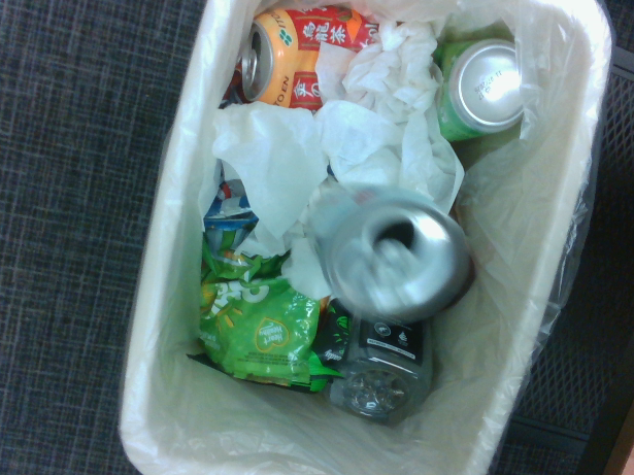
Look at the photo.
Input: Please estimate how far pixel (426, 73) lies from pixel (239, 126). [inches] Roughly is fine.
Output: 5 inches
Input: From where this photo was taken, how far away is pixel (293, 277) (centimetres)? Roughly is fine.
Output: 43 centimetres
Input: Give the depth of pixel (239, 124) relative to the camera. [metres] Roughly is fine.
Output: 0.37 metres
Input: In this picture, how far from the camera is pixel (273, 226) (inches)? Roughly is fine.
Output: 16 inches
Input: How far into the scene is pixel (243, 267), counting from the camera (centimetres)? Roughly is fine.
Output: 43 centimetres
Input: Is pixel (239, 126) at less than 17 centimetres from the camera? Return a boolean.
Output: false
